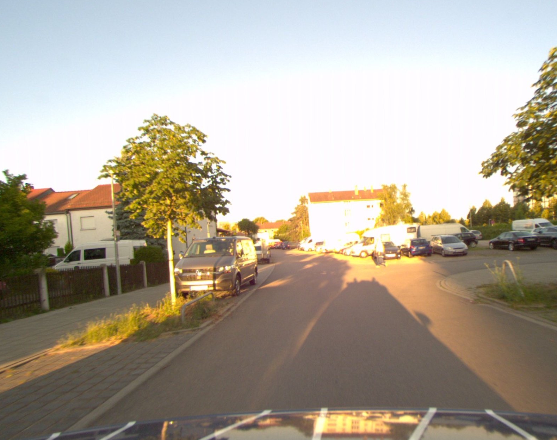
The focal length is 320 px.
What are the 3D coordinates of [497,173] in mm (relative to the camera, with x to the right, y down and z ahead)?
(5338, -1138, 7190)

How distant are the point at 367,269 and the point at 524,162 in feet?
40.6

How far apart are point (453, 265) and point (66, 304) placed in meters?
17.3

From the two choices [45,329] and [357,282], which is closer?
[45,329]

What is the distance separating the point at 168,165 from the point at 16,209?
33.5 ft

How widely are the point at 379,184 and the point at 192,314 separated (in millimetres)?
59576

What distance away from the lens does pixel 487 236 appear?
3988 cm

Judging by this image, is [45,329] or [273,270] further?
[273,270]

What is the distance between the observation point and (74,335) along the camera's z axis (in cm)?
713

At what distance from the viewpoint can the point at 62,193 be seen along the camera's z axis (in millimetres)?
38978

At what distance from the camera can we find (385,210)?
57.9 m

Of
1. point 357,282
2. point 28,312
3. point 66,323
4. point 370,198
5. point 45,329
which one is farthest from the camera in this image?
point 370,198

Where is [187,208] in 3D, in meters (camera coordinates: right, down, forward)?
(-1.78, -0.21, 6.98)

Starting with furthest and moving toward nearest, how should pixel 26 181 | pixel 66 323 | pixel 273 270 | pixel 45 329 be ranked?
pixel 273 270 > pixel 26 181 > pixel 66 323 > pixel 45 329

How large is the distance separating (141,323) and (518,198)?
928cm

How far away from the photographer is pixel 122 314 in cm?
921

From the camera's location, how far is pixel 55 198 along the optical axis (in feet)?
124

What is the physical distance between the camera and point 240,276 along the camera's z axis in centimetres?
1042

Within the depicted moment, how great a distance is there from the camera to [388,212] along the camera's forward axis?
57521 mm

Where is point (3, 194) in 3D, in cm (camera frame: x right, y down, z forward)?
(-986, -81, 1355)

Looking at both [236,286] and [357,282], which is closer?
[236,286]

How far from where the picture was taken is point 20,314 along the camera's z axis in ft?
29.9

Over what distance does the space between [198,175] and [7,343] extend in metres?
4.87
